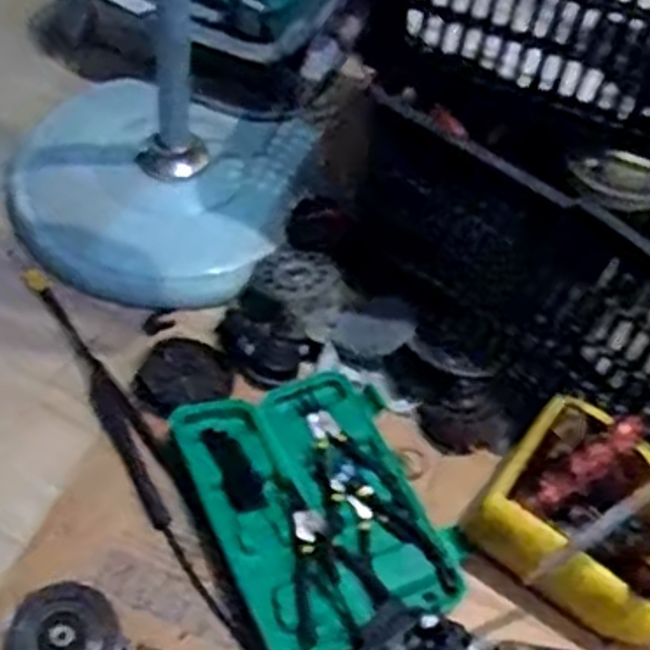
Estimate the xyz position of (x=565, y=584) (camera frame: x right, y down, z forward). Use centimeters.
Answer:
(21.5, 23.3, 89.4)

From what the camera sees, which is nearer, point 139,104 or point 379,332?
point 379,332

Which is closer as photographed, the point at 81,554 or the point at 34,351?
the point at 81,554

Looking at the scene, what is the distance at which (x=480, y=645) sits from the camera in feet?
3.057

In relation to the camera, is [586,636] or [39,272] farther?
[39,272]

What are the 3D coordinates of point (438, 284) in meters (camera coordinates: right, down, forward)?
(0.126, -0.044, 1.116)

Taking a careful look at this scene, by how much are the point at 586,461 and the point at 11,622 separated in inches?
21.95

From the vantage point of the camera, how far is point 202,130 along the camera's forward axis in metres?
1.281

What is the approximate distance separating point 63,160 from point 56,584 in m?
0.553

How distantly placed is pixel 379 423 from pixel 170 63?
488 mm

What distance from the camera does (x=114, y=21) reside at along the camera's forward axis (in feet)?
4.822

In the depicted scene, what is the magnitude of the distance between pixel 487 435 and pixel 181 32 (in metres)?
0.561

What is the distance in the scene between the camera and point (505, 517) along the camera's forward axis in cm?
93.2

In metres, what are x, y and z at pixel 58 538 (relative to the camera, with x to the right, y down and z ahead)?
(-0.262, 0.210, 0.973)

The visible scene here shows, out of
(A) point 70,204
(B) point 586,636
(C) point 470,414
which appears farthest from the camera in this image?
(A) point 70,204

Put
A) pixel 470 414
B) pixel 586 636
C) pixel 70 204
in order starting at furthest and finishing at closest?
pixel 70 204 > pixel 470 414 > pixel 586 636

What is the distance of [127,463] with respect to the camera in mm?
1022

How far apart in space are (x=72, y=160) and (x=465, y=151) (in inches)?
20.04

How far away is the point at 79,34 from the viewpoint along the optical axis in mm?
1470

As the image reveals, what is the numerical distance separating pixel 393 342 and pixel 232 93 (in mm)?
426

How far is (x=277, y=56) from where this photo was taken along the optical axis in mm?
1332

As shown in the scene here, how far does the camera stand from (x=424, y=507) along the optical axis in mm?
1008

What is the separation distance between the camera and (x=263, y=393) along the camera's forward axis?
1.096 m
